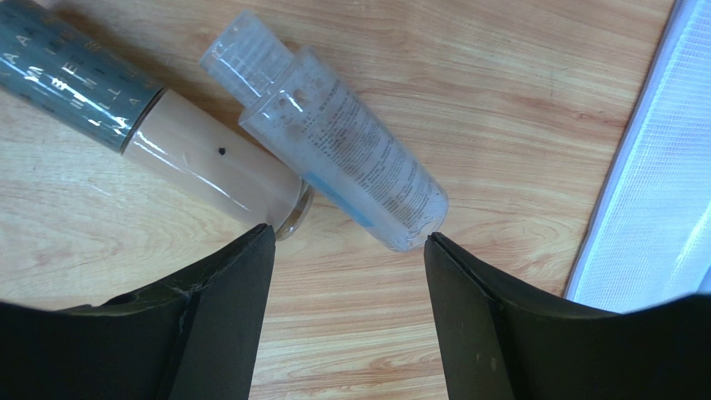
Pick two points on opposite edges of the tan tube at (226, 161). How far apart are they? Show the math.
Actual size ≈ 2.9 cm
Edges: (203, 200), (242, 137)
Size in pixels = sqrt((242 - 203)^2 + (200 - 137)^2) = 74 px
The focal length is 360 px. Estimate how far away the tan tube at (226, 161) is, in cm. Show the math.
Depth = focal length * actual size / size in pixels = 360 * 2.9 / 74 = 14.1 cm
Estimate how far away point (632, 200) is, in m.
0.252
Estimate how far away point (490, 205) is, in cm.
21.8
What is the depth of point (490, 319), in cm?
7.7
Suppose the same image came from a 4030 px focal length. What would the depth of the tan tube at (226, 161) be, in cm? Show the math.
Depth = focal length * actual size / size in pixels = 4030 * 2.9 / 74 = 157.9 cm
